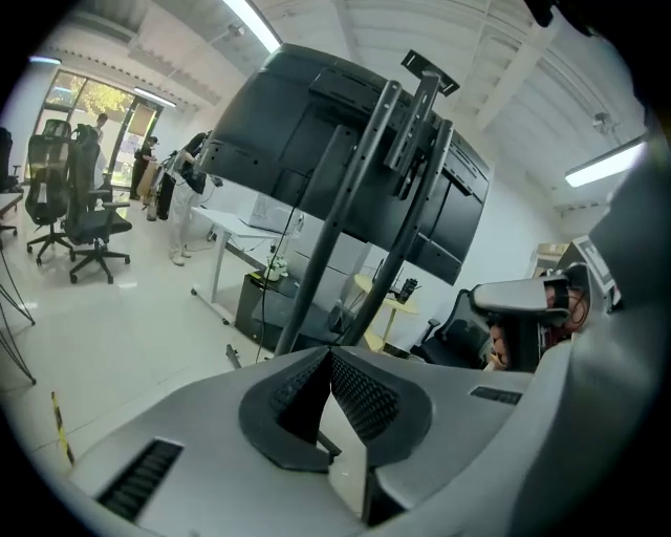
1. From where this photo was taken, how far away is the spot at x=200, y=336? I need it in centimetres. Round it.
~89cm.
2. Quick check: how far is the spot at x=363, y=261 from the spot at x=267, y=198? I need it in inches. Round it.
~41in.
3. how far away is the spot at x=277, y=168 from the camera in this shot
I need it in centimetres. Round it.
~42cm.
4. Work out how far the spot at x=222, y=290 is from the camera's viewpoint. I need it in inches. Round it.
~58in.
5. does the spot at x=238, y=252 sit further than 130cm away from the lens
Yes.
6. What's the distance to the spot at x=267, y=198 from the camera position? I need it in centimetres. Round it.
~107cm.
